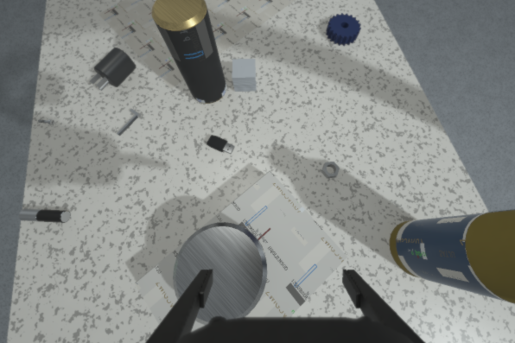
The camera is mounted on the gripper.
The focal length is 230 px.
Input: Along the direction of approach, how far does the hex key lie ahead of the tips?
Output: Roughly 8.7 inches.
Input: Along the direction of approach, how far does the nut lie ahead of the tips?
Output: Roughly 7.7 inches.
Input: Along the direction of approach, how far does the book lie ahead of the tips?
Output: Roughly 5.3 inches.
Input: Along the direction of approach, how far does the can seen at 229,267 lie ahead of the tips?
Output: Roughly 3.7 inches.
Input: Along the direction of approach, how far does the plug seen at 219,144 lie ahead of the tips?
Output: Roughly 8.0 inches.
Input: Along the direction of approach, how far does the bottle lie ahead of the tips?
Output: Roughly 2.1 inches.
